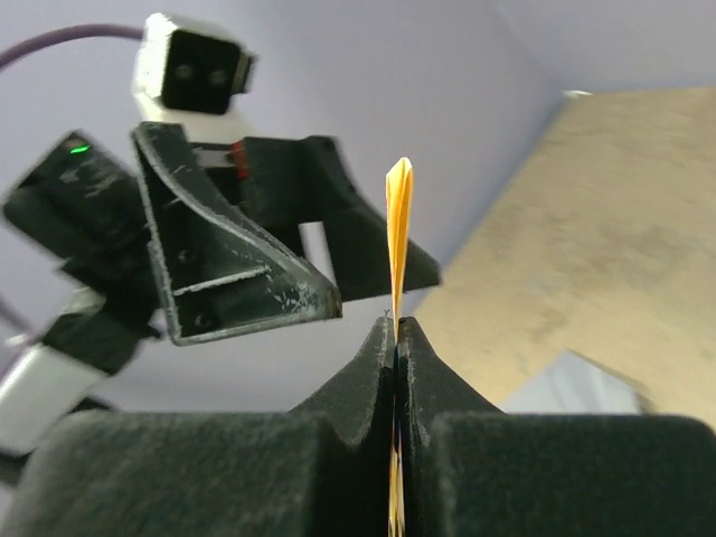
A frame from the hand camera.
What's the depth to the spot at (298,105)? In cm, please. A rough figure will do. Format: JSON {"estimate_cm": 76}
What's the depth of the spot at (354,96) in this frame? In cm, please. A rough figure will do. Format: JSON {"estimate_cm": 78}
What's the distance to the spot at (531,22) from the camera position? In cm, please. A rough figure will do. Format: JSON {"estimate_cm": 77}
